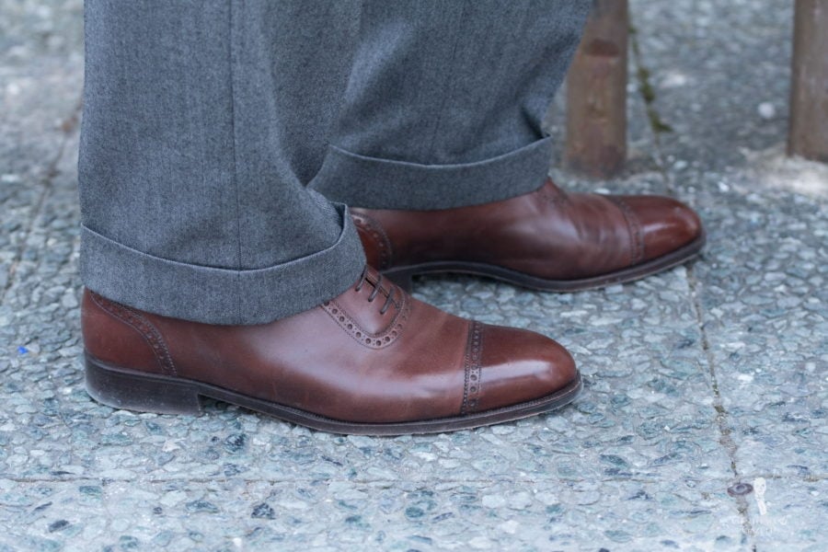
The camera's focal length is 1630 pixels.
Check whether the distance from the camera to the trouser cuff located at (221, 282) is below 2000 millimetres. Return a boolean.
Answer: true
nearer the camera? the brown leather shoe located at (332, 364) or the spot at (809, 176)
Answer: the brown leather shoe located at (332, 364)
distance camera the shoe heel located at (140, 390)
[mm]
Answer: 1012 millimetres
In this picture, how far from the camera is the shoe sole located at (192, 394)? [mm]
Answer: 1007 millimetres
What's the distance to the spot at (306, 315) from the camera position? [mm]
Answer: 975 millimetres
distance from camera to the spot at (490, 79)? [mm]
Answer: 1093 millimetres
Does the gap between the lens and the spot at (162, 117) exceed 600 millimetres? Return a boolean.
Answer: true
